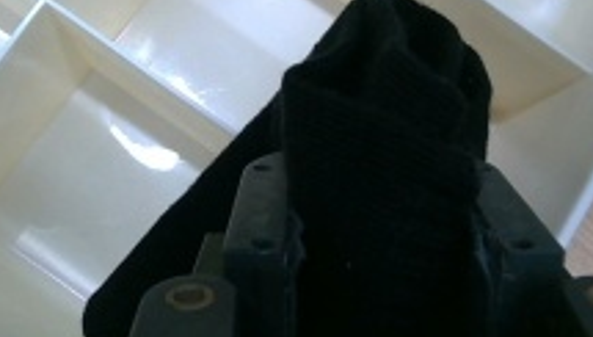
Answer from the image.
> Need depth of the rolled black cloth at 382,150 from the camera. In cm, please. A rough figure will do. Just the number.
8
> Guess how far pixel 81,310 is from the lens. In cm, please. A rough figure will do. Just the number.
17
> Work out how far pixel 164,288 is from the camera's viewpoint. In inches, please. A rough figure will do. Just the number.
3
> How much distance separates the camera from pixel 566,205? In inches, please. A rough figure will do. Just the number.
5
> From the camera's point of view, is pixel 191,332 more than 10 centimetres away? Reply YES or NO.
NO
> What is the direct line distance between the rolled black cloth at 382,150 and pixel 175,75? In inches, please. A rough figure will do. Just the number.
5
